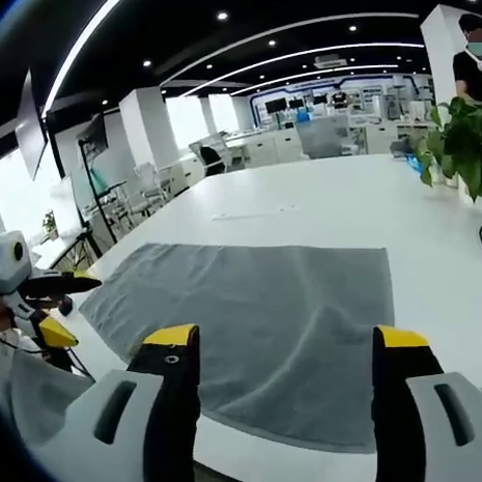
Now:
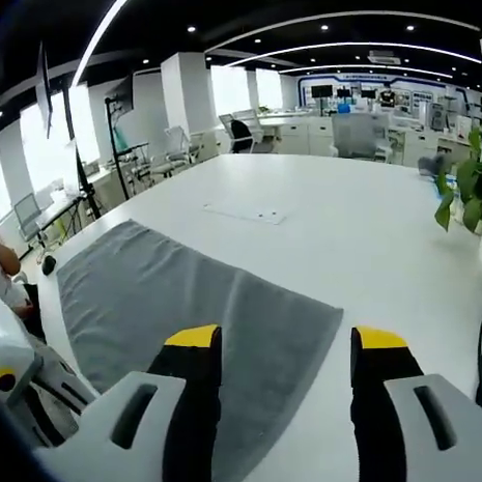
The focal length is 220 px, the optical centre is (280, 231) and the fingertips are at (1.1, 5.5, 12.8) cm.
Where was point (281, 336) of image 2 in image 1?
[352, 276]
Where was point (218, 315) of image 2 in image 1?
[295, 279]
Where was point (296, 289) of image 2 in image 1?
[343, 246]
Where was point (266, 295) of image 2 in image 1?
[325, 256]
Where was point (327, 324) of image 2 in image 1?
[379, 260]
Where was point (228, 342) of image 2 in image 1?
[316, 293]
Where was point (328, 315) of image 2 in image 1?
[376, 255]
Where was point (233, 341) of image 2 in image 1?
[319, 290]
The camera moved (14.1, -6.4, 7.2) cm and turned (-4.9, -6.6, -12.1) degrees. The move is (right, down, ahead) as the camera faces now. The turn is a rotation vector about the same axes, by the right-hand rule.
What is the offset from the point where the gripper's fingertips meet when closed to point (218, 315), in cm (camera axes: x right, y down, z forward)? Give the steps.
Match in image 1: (295, 279)
Lens distortion: small
With the camera's turn undone = (295, 279) rotated by (4.9, 6.6, 12.1) degrees = (312, 265)
Shift in x = 312 − 218 = 94 px
Pixels from centre = 312 − 280 = 32 px
Depth = (focal length × move right − pixels from centre × move ahead) / shift = (220 × 14.1 − 32 × 7.2) / 94 = (3102 − 230.4) / 94 = 2871.6 / 94 = 30.5 cm
Right of the camera ≈ -9.5 cm
Down from the camera ≈ 12.8 cm
Offset = (right, down, depth) − fingertips = (-9.5, 12.8, 30.5) − (1.1, 5.5, 12.8) = (-10.6, 7.3, 17.7) cm
Between the fingers? no
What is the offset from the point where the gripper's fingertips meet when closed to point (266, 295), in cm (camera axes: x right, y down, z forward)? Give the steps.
Match in image 1: (325, 256)
Lens distortion: small
With the camera's turn undone = (325, 256) rotated by (4.9, 6.6, 12.1) degrees = (347, 249)
Shift in x = 347 − 266 = 81 px
Pixels from centre = 347 − 280 = 67 px
Depth = (focal length × move right − pixels from centre × move ahead) / shift = (220 × 14.1 − 67 × 7.2) / 81 = (3102 − 482.4) / 81 = 2619.6 / 81 = 32.3 cm
Right of the camera ≈ -2.1 cm
Down from the camera ≈ 9.8 cm
Offset = (right, down, depth) − fingertips = (-2.1, 9.8, 32.3) − (1.1, 5.5, 12.8) = (-3.2, 4.3, 19.5) cm
Between the fingers? no
